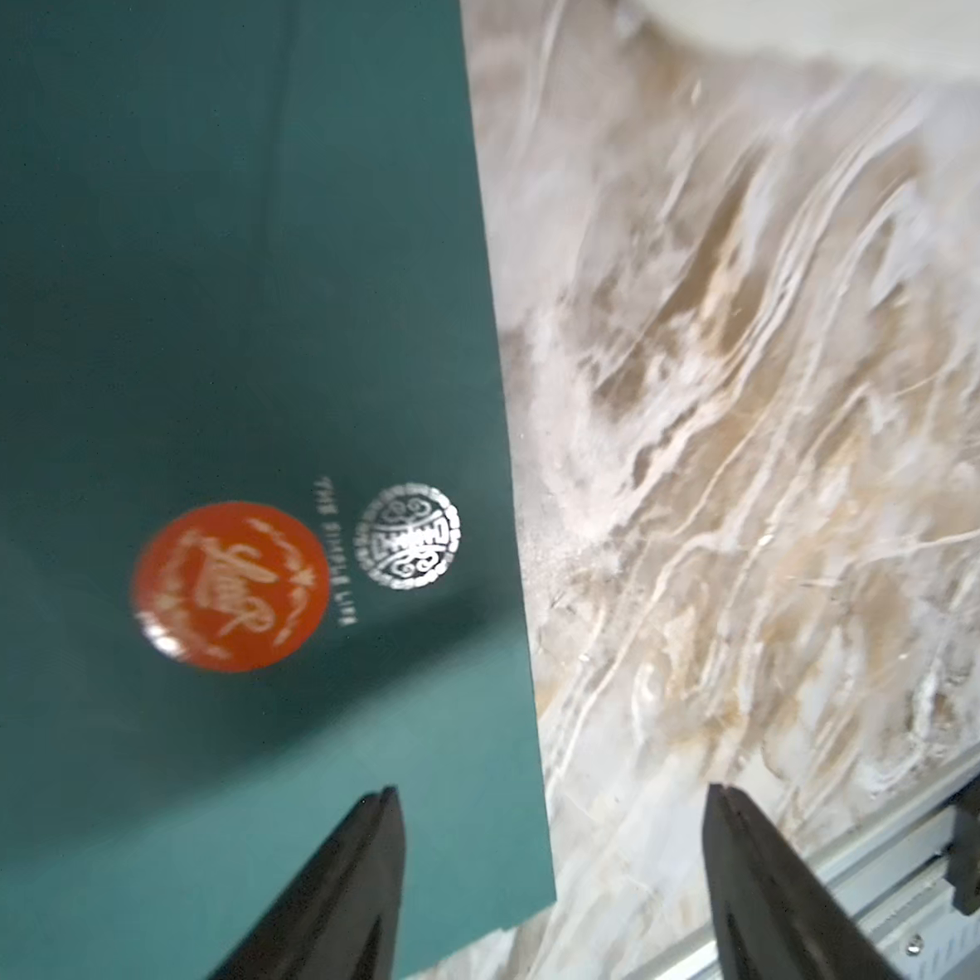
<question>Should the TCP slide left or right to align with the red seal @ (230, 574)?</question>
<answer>left</answer>
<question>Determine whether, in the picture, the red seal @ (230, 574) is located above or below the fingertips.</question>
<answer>above</answer>
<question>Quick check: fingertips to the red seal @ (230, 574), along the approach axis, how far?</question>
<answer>approximately 2.1 cm</answer>
